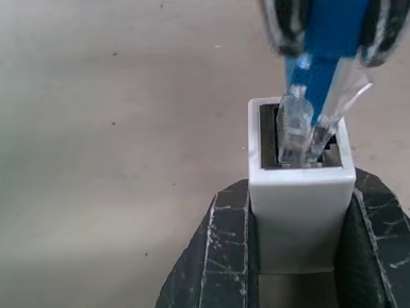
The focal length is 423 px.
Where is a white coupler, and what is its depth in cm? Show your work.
Location: (298, 212)
Edges: (248, 186), (353, 183)
Apparent size = sqrt((353 - 248)**2 + (186 - 183)**2) = 105 px
Actual size ~ 1.8 cm
Distance from the camera = focal length * actual size / apparent size = 423 * 1.8 / 105 = 7.3 cm
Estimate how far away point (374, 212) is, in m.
0.073
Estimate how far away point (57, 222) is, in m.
0.101
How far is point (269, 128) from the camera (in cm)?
8.1
